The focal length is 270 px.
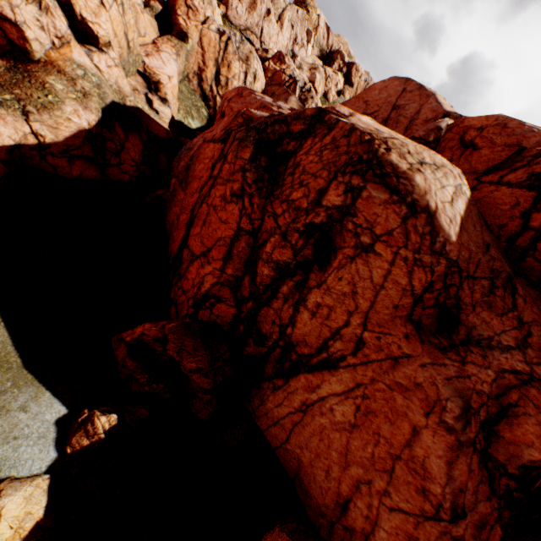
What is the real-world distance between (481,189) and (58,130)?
22.9m

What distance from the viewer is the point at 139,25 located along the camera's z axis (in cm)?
2345

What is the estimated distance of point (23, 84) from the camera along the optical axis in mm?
13594

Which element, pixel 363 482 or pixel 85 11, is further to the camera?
pixel 85 11

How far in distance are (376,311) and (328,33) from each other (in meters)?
71.8

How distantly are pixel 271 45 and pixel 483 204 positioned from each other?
44266 mm

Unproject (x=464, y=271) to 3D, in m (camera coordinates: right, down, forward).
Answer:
(7.05, 0.05, 9.84)

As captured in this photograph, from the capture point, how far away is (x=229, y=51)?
28.9m

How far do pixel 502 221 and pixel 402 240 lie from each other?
28.8 feet

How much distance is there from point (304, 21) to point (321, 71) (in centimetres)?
815

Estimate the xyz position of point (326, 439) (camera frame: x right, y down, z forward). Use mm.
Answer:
(2161, 6483, 10398)

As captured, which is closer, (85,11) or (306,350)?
(306,350)

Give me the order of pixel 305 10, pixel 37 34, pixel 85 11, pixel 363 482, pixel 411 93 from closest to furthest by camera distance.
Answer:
pixel 363 482 < pixel 37 34 < pixel 85 11 < pixel 411 93 < pixel 305 10

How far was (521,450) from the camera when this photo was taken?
9016mm

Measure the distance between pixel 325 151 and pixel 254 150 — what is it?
10.8 feet

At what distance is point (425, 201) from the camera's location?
952cm

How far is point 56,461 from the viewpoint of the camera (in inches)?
307

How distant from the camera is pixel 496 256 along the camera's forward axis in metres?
10.2

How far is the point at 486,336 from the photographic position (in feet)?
32.3

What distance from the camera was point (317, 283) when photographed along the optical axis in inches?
413

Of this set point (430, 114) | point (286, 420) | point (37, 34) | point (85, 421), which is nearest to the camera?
point (85, 421)

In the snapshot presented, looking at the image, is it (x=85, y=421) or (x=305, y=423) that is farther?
(x=305, y=423)

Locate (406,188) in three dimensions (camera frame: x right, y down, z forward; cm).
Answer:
(480, -291, 956)
